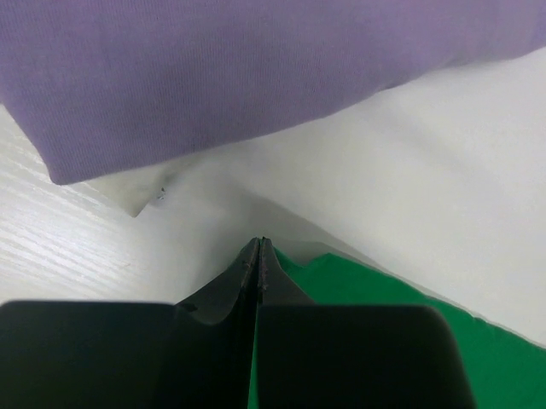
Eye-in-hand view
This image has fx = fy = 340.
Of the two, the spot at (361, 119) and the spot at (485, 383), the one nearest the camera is the spot at (361, 119).
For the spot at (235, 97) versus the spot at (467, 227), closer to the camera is the spot at (235, 97).
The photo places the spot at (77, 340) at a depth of 3 cm.
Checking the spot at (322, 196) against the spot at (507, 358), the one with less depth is the spot at (322, 196).
